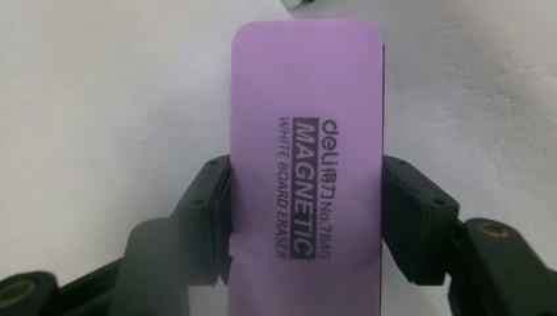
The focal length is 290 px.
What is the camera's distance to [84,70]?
0.468ft

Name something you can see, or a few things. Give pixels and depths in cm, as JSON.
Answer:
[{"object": "eraser", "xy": [306, 119], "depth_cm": 8.6}]

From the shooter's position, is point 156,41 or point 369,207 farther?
point 156,41

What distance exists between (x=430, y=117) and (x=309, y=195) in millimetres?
79

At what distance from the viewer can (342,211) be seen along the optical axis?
8.5 cm

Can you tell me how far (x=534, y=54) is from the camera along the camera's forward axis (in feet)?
0.414

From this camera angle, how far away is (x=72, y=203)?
0.142m

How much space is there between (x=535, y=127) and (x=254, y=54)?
128mm

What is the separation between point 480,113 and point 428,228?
0.088m

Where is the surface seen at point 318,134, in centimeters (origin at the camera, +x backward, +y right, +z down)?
(-8.5, 1.2, -0.7)

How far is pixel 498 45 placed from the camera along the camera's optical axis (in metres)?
0.128

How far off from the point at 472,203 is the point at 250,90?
11.1cm

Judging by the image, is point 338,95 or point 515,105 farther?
point 515,105

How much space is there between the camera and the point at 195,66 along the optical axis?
0.138 meters

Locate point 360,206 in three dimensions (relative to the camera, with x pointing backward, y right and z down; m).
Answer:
(-0.085, 0.025, 0.014)

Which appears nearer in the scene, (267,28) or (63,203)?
(267,28)

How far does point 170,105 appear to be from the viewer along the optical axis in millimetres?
139

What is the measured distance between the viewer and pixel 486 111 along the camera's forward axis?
0.127 m
